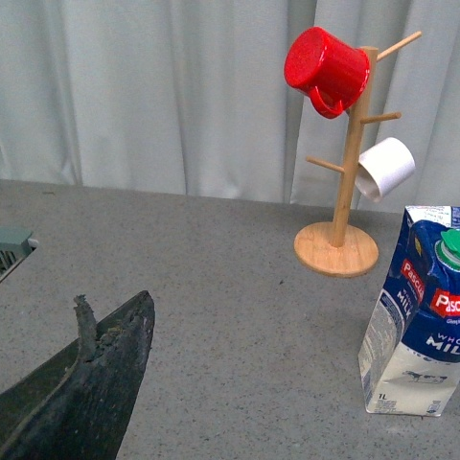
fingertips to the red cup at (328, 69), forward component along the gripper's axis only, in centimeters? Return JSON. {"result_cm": 35.2}
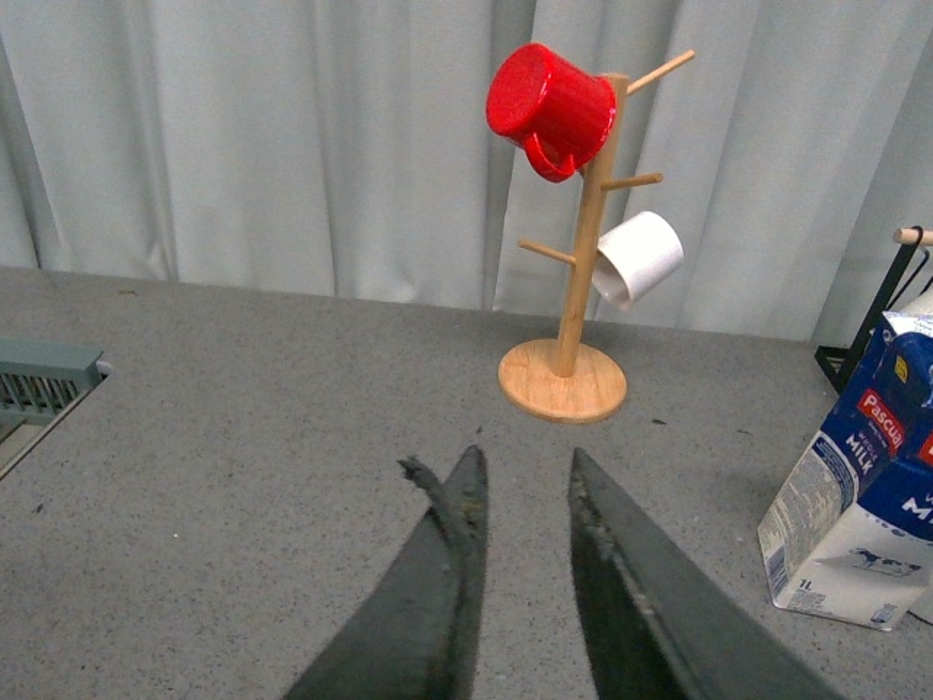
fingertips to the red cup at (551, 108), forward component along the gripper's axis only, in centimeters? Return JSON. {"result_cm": 35.4}
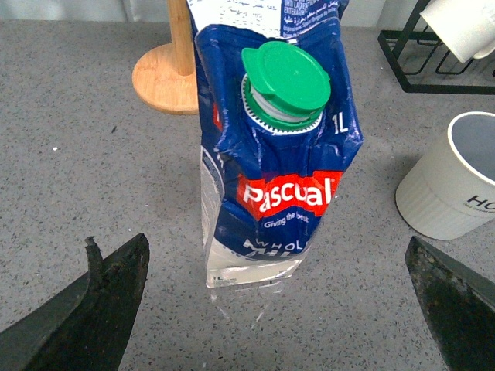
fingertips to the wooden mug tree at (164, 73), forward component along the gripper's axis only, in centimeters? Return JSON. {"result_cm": 32.8}
